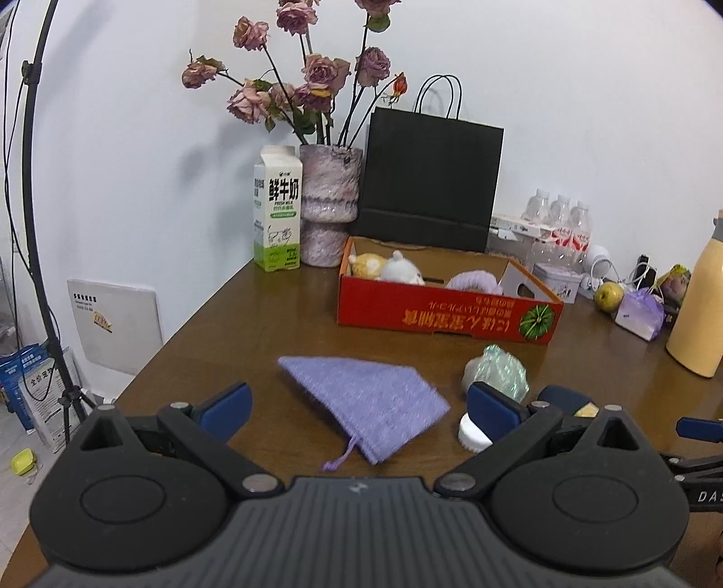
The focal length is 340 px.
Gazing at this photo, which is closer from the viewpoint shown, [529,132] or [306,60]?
[306,60]

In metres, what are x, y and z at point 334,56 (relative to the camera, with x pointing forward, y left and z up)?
(0.602, 0.056, 0.544)

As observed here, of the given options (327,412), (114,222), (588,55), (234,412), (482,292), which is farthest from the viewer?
(114,222)

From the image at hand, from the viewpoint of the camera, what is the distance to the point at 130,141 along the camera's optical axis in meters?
0.677

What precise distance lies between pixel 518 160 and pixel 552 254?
0.775 feet

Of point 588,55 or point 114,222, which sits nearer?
point 588,55

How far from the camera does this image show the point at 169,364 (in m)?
0.330

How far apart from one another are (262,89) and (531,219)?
2.057 ft

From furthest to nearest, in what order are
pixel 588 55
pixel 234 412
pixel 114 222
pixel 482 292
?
pixel 114 222 > pixel 588 55 > pixel 482 292 > pixel 234 412

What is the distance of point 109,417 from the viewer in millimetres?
73

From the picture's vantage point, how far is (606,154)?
2.075 ft

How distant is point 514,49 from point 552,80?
120 millimetres

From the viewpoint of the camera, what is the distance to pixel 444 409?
0.280 metres

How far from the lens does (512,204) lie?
0.714 meters

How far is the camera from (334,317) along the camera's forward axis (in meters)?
0.483

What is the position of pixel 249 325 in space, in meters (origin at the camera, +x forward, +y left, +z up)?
(0.433, 0.147, -0.032)

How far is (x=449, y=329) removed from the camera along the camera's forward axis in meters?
0.456

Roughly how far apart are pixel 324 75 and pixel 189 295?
66.9 centimetres

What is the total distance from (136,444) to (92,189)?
1.059 meters

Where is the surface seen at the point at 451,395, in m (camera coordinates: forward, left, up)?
(0.341, -0.098, -0.100)

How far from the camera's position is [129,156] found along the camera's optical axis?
0.693 m

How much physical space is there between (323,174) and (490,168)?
1.042ft
